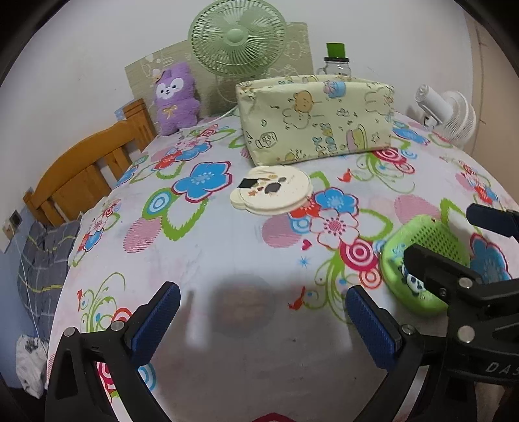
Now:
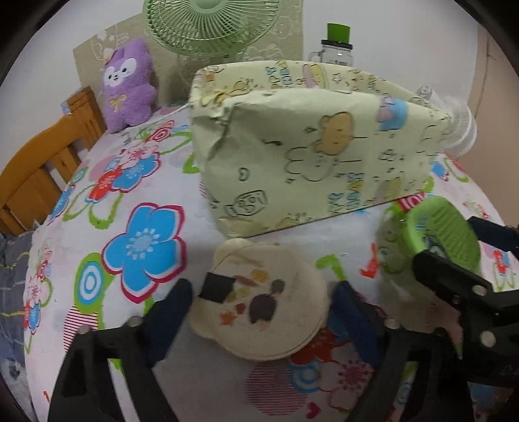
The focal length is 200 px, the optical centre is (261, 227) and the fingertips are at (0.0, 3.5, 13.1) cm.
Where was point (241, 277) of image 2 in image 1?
[262, 178]
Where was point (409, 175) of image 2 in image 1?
[369, 128]
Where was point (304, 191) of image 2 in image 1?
[296, 134]
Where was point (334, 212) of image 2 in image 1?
[320, 152]
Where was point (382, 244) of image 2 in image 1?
[355, 169]
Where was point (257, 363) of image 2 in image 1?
[269, 217]
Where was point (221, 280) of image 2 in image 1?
[250, 180]
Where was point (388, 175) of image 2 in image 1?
[349, 126]
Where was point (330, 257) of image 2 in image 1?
[318, 172]
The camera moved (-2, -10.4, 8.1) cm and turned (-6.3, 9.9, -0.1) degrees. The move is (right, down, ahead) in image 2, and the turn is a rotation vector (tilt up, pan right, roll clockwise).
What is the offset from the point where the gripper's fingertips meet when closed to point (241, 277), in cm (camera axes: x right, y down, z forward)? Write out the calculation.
Match in image 1: (262, 178)
Lens distortion: small
Without the rotation = (262, 178) rotated by (6.3, -9.9, 0.1) degrees = (227, 153)
Shift in y = 153 − 277 = -124 px
Pixels from centre = 153 − 227 = -74 px
Depth = (focal length × move down − pixels from centre × move ahead) / shift = (200 × (-10.4) − (-74) × 8.1) / (-124) = (-2080 − (-599.4)) / (-124) = -1480.6 / (-124) = 11.9 cm
Right of the camera = (x − centre x) × depth / focal length = (241 − 261) × 11.9 / 200 = -1.2 cm
Down from the camera = (y − centre y) × depth / focal length = (277 − 227) × 11.9 / 200 = 3.0 cm
Offset = (right, down, depth) − fingertips = (-1.2, 3.0, 11.9) − (0.0, 3.5, 13.1) = (-1.2, -0.5, -1.2) cm
Would the fingertips close on that exact spot? yes
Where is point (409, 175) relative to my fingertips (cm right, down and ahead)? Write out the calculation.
Match in image 1: (369, 128)
Lens distortion: large, but it mostly cancels out here
Without the rotation = (369, 128) rotated by (6.3, -9.9, 0.1) degrees = (333, 108)
Shift in x = 333 − 409 = -76 px
Pixels from centre = 333 − 261 = 72 px
Depth = (focal length × move right − pixels from centre × move ahead) / shift = (200 × (-2) − 72 × 8.1) / (-76) = (-400 − 583.2) / (-76) = -983.2 / (-76) = 12.9 cm
Right of the camera ≈ 12.3 cm
Down from the camera ≈ -4.3 cm
Offset = (right, down, depth) − fingertips = (12.3, -4.3, 12.9) − (0.0, 3.5, 13.1) = (12.3, -7.8, -0.2) cm
Would the fingertips close on that exact spot? no
